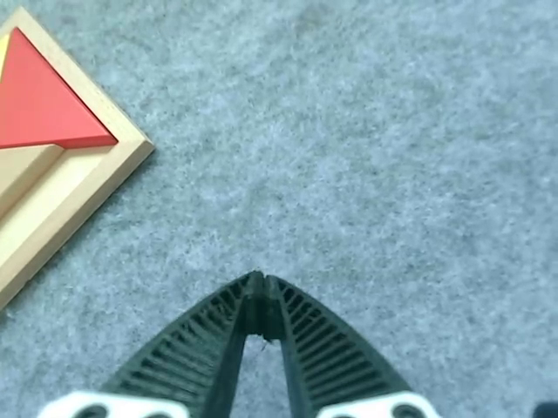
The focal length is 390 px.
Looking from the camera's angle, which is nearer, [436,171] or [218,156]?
[436,171]

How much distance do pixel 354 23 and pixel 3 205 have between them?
0.585ft

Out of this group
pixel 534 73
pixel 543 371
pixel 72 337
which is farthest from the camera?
pixel 72 337

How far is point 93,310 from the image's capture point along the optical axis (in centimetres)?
16.5

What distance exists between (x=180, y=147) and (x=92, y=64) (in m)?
0.072

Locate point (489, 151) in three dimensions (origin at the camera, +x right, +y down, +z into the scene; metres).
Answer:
(0.072, -0.021, 0.141)

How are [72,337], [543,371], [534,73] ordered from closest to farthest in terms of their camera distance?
[543,371], [534,73], [72,337]

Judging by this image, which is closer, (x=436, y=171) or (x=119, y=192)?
(x=436, y=171)

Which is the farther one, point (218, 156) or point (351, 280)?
point (218, 156)

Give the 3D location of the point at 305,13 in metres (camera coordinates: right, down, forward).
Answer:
(0.007, -0.086, 0.174)

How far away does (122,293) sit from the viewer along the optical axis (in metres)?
0.164

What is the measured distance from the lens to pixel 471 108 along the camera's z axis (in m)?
0.146

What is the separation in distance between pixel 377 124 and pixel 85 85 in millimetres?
135

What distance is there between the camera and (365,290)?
0.140 metres

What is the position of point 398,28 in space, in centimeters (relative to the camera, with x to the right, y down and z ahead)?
(4.5, -7.4, 16.1)

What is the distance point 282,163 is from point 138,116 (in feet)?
0.247

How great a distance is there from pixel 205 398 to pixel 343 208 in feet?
0.290

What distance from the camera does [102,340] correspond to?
0.527 ft

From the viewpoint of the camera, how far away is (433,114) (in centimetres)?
14.9

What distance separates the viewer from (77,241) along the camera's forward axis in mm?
175

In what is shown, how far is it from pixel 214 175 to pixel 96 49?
0.100m

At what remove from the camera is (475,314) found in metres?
0.130

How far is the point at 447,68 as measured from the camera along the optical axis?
151 millimetres
